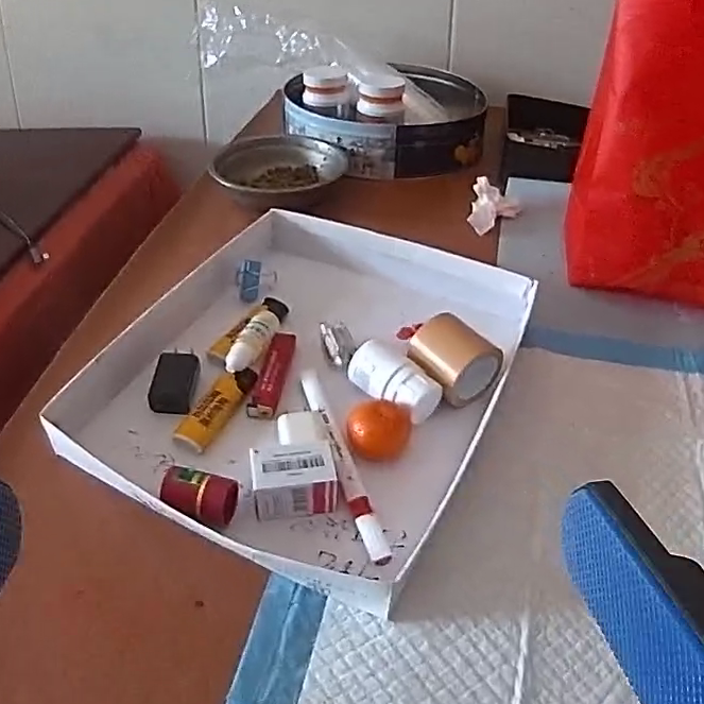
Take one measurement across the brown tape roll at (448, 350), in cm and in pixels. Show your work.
Real size: about 6.4 cm
Opposite edges: (427, 320), (485, 391)
Size in pixels = sqrt((485 - 427)^2 + (391 - 320)^2) = 92 px
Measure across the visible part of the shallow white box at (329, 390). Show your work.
Real size: about 25.7 cm
Opposite edges: (152, 306), (469, 457)
Size in pixels = sqrt((469 - 152)^2 + (457 - 306)^2) = 351 px
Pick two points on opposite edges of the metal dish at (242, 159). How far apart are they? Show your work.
Real size: about 14.5 cm
Opposite edges: (212, 176), (346, 169)
Size in pixels = sqrt((346 - 212)^2 + (176 - 169)^2) = 134 px
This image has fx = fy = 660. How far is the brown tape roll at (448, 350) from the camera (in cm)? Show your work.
Depth = focal length * real size / size in pixels = 660 * 6.4 / 92 = 45.9 cm
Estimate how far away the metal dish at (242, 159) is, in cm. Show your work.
Depth = focal length * real size / size in pixels = 660 * 14.5 / 134 = 71.4 cm
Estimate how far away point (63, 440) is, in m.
0.389
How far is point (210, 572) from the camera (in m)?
0.354
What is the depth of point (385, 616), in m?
0.325
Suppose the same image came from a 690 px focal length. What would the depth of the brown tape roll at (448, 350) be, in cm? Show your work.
Depth = focal length * real size / size in pixels = 690 * 6.4 / 92 = 48.0 cm
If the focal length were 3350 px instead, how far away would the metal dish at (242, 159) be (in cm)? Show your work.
Depth = focal length * real size / size in pixels = 3350 * 14.5 / 134 = 362.5 cm
